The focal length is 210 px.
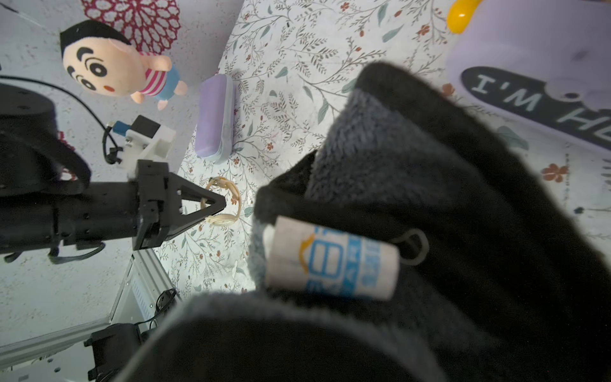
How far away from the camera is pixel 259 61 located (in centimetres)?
44.8

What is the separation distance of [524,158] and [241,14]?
589 millimetres

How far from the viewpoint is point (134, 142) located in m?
0.242

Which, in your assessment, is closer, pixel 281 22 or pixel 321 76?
pixel 321 76

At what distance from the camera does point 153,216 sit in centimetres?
19.7

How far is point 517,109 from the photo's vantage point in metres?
0.194

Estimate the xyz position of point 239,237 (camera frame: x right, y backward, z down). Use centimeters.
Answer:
(-12.0, -40.7, 9.0)

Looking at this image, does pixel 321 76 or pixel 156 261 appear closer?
pixel 321 76

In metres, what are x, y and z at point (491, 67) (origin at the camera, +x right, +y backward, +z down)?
(0.151, -0.170, -0.089)

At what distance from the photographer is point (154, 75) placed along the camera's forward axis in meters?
0.423

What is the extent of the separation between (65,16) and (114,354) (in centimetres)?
55.5

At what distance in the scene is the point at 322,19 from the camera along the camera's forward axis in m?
0.374

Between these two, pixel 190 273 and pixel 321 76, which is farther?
pixel 190 273

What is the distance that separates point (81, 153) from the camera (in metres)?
0.464

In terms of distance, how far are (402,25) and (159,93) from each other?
473 mm

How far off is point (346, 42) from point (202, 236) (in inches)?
17.59

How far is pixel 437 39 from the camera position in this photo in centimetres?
27.4

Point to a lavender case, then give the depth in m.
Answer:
(214,116), 0.430 m
